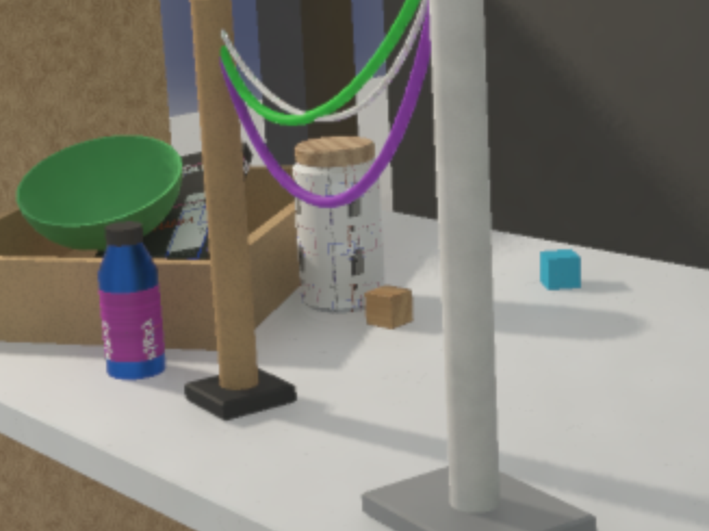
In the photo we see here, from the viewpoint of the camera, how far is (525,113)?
1858mm

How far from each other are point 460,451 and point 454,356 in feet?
0.188

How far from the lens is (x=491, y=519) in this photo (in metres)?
0.862

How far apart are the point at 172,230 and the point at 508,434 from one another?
47.6 centimetres

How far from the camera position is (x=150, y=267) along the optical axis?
115.8 cm

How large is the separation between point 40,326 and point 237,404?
0.903 ft

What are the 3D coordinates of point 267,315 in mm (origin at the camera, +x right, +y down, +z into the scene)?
(-77, 44, 1315)

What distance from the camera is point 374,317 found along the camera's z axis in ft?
4.176

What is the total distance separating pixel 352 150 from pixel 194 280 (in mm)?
183

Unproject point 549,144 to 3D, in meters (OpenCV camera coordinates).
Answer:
(0.237, -0.149, 1.841)

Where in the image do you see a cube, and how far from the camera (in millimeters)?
(389, 306), 1258 millimeters

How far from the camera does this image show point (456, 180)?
820mm

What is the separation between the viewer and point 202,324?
1.225 meters

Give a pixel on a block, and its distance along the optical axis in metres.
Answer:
(560, 269), 1.350 metres

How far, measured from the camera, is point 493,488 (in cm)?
87.0

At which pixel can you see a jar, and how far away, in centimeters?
[341,232], 129.2 centimeters

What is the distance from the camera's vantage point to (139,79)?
6.394ft

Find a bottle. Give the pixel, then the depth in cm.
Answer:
[131,304], 115.1 cm
